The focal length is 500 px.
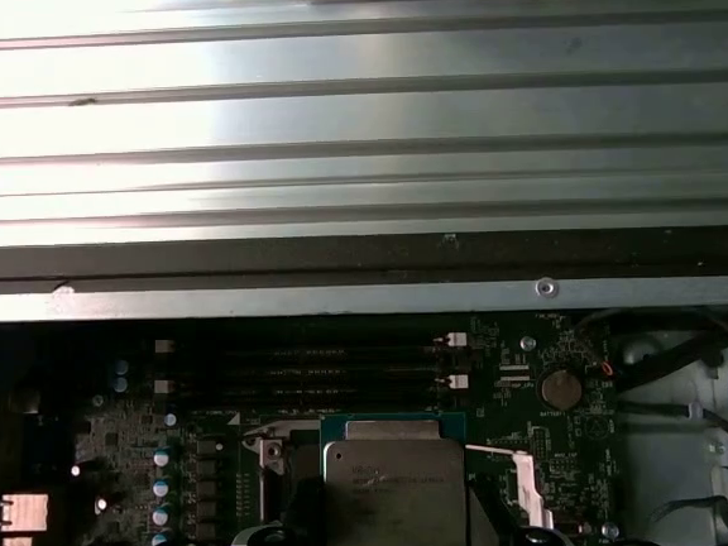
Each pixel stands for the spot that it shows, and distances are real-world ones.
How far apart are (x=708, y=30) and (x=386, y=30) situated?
197 mm

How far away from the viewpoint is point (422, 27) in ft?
1.040

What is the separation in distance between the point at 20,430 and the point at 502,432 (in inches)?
9.59

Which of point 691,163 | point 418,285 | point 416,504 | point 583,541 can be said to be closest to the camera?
point 418,285

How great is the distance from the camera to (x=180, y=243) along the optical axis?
0.119m

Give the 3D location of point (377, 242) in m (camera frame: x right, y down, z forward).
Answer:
(0.003, -0.007, 0.118)

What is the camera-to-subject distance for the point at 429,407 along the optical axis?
0.256 meters

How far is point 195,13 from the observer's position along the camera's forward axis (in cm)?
32.2

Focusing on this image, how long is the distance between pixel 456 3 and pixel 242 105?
0.150m

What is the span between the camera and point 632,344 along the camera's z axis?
276 mm

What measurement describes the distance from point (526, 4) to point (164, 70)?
0.760 feet

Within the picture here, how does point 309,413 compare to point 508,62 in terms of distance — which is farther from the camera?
point 508,62

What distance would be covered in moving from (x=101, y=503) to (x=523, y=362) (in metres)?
0.229

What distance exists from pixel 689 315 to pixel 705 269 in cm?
18.4

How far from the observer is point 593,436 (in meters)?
0.255

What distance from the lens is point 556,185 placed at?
30.1 centimetres

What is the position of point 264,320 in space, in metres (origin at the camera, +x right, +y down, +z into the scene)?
(-0.053, 0.026, 0.268)

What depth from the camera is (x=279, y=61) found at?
12.42 inches

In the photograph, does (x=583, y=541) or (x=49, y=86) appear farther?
(x=49, y=86)

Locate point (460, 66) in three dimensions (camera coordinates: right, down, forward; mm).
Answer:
(60, -128, 313)

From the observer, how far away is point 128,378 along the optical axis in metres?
0.262

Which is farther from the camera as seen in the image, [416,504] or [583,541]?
[583,541]

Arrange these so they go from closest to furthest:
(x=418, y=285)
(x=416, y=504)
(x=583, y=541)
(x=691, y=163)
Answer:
1. (x=418, y=285)
2. (x=416, y=504)
3. (x=583, y=541)
4. (x=691, y=163)
